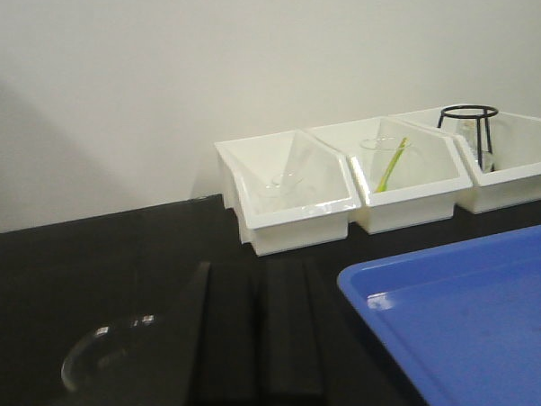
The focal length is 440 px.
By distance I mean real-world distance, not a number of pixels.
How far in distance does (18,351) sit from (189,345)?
0.46 meters

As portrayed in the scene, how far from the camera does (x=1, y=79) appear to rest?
667mm

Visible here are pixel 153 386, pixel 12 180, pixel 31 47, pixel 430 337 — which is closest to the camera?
pixel 153 386

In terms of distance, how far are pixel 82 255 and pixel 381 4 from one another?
651 mm

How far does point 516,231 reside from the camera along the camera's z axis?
517 mm

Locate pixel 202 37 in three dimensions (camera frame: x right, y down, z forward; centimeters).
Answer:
(-11.3, -27.7, 72.1)

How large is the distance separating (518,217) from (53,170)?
0.72 m

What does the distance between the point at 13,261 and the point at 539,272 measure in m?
0.67

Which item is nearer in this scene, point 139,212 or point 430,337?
point 430,337

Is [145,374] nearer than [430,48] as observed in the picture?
Yes

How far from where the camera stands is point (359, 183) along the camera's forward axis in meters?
0.57

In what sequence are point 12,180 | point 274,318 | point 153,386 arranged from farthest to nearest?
point 12,180, point 274,318, point 153,386

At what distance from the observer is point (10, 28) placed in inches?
25.49

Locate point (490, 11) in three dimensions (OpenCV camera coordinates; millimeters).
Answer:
(418, -365, 837)

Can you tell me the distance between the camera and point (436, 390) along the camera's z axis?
0.32m

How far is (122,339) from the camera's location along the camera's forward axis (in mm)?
324

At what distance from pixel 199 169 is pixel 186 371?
29.00 inches

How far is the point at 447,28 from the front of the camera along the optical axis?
0.83 meters

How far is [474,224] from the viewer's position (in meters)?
0.61

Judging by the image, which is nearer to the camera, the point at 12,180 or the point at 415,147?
the point at 415,147

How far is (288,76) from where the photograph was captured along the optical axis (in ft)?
2.56

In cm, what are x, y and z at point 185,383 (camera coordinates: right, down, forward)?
(-1.3, 2.7, 6.8)

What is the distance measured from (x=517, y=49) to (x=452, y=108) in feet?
0.94
